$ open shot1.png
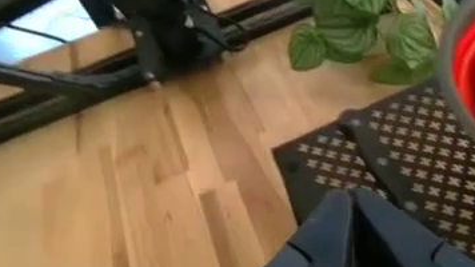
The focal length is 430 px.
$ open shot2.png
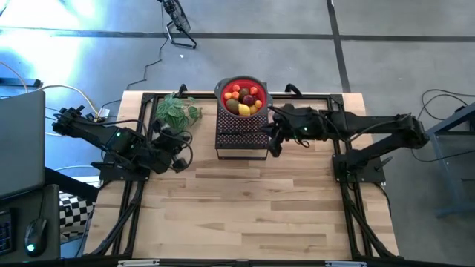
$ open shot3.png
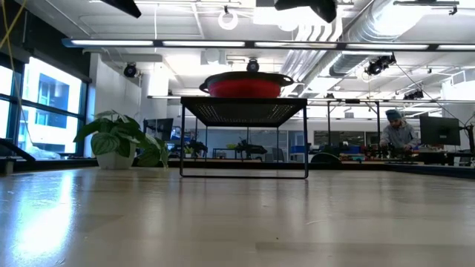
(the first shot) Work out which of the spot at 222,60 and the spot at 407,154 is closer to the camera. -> The spot at 407,154.
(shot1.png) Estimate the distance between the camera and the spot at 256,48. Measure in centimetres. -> 63.8 centimeters.
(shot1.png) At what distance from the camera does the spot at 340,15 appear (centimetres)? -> 48.3 centimeters.
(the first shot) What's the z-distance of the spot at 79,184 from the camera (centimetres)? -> 57.1 centimeters.
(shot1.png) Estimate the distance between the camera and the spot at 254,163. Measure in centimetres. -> 51.0 centimeters.
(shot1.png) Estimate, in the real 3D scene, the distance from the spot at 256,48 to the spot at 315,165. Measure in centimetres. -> 35.4 centimeters.
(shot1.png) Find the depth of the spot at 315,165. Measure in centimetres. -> 31.8 centimeters.
